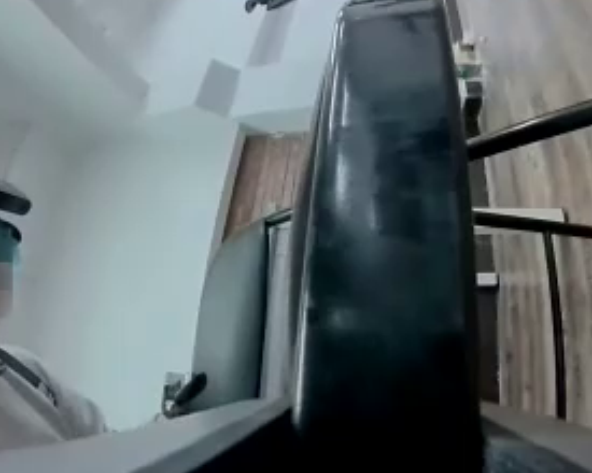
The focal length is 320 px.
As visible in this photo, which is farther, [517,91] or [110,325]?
[110,325]

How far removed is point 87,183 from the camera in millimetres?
2490

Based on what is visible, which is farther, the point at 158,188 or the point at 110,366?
the point at 158,188

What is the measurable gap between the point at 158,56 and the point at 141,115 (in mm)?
1157

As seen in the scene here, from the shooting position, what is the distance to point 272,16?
102.75 inches

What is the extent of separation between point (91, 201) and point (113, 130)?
0.575m

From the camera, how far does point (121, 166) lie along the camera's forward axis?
7.819 feet

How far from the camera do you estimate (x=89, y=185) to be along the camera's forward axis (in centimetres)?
246.7

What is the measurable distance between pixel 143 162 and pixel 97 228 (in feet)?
1.877

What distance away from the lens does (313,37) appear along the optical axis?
2.419 metres

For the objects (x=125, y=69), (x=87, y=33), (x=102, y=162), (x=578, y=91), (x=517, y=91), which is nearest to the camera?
(x=578, y=91)

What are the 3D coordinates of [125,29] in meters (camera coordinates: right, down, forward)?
(-1.921, -2.225, 3.119)

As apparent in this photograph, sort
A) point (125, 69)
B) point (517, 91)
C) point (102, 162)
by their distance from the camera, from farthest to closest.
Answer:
point (102, 162) → point (125, 69) → point (517, 91)

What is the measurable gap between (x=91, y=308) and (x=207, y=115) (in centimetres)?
145.5

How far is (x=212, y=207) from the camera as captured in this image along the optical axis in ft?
6.286

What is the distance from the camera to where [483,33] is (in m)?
1.380

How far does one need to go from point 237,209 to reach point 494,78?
1.591 metres

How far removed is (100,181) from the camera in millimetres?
2427

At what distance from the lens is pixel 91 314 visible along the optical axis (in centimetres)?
199.6

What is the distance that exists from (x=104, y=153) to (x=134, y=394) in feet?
6.174

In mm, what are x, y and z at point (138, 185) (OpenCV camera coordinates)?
(-1102, -349, 2225)

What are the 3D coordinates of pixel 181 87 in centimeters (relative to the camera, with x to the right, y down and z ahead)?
(-78.8, -99.5, 208.8)

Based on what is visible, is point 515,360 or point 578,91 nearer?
point 578,91
